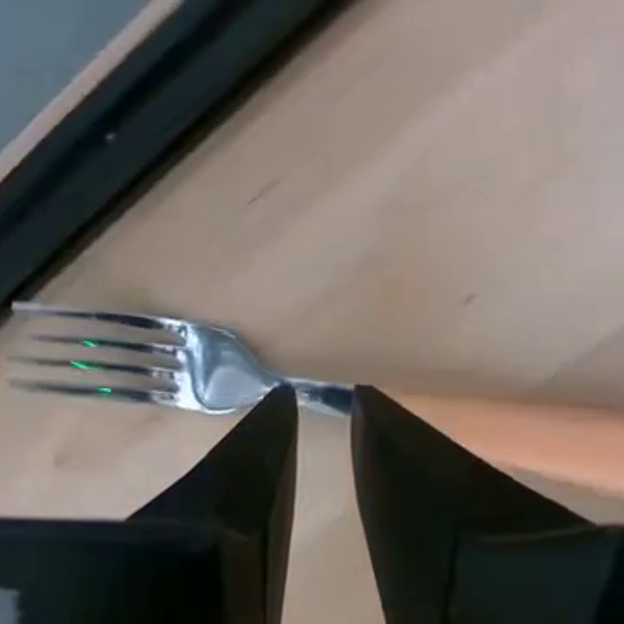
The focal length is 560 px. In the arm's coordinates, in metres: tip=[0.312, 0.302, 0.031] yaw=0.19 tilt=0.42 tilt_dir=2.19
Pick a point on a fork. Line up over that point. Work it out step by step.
Fork: pixel (224, 368)
Where the gripper would land: (330, 400)
Gap right in the picture ≈ -0.026 m
Gap up in the picture ≈ 0.007 m
Picture right, in the arm's axes = (cos(yaw), sin(yaw)) = (cos(0.19), sin(0.19)) = (0.982, 0.189)
Picture up, in the arm's axes = (-sin(yaw), cos(yaw)) = (-0.189, 0.982)
Move = gap right · picture right + gap up · picture up = -0.026 · (0.982, 0.189) + 0.007 · (-0.189, 0.982) = (-0.027, 0.002) m
New position = tip + move = (0.312, 0.302) + (-0.027, 0.002) = (0.285, 0.304) m
Length of the move = √((-0.027)² + 0.002²) = 0.027 m
Lined up before moving (within 0.02 m)? 0.027 ≥ 0.02, so no
